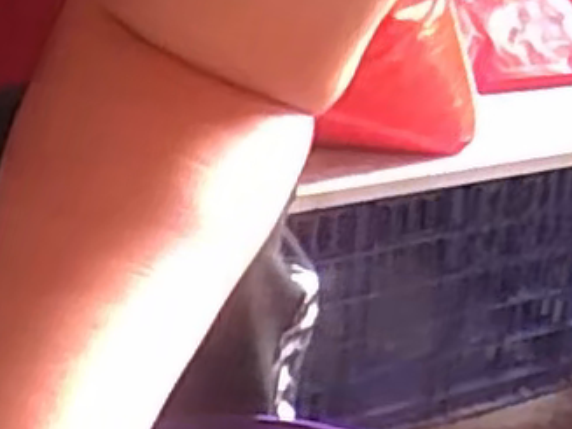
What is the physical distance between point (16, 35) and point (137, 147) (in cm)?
11.8

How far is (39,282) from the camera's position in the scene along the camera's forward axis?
0.341 m

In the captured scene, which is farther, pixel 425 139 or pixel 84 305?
pixel 425 139

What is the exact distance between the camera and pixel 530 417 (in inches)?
45.11

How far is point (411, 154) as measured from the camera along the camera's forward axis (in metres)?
0.984

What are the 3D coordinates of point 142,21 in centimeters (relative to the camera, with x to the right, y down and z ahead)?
(-4.5, -6.1, 36.3)

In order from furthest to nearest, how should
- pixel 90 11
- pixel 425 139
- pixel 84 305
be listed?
pixel 425 139 → pixel 90 11 → pixel 84 305

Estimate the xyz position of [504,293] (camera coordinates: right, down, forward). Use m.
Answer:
(0.212, 0.076, 1.113)

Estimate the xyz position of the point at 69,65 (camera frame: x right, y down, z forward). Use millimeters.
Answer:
(-71, -49, 380)

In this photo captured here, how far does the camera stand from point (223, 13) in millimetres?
348

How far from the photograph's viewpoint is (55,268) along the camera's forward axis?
34.2 centimetres

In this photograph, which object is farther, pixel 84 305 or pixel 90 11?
pixel 90 11

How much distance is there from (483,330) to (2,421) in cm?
85.9

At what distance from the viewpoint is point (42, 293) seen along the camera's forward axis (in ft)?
1.110

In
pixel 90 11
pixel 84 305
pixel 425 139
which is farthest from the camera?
pixel 425 139

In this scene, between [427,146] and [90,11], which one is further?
[427,146]

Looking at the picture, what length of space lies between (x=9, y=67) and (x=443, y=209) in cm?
66.2

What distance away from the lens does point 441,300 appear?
3.592 ft

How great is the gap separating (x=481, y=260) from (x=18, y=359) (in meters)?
0.796

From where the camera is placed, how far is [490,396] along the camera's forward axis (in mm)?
1164

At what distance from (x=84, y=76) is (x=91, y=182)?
0.040 meters

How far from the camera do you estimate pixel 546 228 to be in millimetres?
1086

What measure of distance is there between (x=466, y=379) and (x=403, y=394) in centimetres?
7.4
